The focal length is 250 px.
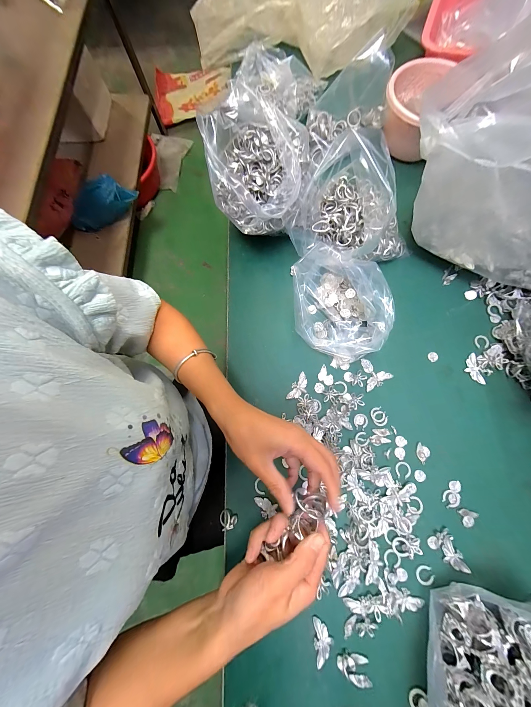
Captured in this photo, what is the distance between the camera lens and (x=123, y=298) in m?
0.288

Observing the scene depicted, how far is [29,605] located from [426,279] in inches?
22.57

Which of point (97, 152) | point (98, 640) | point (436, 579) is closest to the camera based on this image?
point (98, 640)

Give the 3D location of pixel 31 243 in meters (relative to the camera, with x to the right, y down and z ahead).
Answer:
(-0.177, -0.083, 0.185)

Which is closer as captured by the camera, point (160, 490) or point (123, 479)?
point (123, 479)

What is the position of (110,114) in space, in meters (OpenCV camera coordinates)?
(-0.716, -1.104, 1.129)

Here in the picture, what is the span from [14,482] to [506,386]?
562 mm

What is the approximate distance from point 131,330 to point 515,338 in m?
0.532

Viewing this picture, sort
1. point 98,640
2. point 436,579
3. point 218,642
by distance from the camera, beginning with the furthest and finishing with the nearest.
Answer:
point 436,579 > point 218,642 > point 98,640

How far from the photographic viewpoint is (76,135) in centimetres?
111.9

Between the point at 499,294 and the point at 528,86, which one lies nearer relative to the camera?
the point at 528,86

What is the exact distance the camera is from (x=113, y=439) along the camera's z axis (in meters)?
0.190

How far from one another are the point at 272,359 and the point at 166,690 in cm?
34.9

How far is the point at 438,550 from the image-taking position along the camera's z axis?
324 millimetres

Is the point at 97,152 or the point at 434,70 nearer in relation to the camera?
the point at 434,70

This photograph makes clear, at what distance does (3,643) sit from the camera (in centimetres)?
13.4

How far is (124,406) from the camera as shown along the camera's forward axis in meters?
0.206

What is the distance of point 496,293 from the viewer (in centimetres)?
40.0

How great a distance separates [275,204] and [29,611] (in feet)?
1.475

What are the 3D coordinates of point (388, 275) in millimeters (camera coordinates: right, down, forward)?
(218, -139, 433)

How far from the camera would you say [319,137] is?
0.449m

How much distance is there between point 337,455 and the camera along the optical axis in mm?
347

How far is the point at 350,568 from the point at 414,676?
0.133 m
